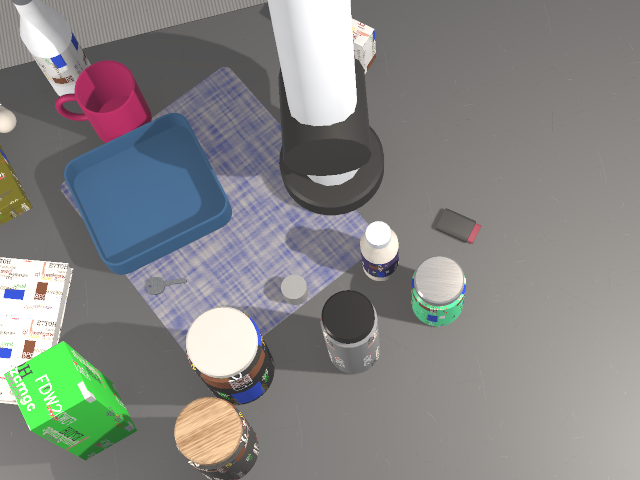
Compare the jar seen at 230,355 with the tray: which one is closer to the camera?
jar
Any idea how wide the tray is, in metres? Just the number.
0.18
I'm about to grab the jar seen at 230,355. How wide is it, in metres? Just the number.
0.08
